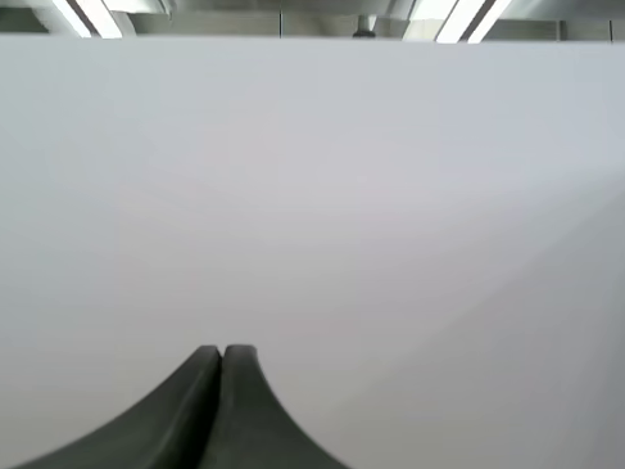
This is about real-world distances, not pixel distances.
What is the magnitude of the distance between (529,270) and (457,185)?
0.122 meters

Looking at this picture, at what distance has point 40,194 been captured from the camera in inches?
21.39

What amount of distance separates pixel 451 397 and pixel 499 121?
315mm

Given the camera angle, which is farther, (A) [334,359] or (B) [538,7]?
(B) [538,7]

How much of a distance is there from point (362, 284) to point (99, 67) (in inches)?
15.51

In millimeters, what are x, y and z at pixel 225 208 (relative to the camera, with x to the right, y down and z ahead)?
(-98, -29, 552)

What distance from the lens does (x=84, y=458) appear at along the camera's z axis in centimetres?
6.0

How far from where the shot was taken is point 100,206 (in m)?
0.545

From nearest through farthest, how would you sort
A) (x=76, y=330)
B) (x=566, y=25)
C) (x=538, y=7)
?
(x=76, y=330) < (x=538, y=7) < (x=566, y=25)

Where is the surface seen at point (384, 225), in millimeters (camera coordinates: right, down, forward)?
(79, -10, 560)

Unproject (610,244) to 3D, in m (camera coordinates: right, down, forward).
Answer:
(0.333, 0.011, 0.575)

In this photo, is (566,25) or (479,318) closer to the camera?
(479,318)

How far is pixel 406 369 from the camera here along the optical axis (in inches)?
21.47

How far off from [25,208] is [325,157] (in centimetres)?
34.5

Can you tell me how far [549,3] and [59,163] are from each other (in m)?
2.639

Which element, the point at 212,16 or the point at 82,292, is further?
the point at 212,16

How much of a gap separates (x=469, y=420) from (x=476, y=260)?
173mm

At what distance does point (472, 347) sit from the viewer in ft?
1.811

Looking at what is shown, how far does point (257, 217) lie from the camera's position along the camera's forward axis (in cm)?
55.3

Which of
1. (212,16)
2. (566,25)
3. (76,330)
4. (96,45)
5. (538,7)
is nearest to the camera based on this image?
(76,330)

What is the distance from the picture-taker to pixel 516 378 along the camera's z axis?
0.551 meters

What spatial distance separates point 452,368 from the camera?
1.799 ft

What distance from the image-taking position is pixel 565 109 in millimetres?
592
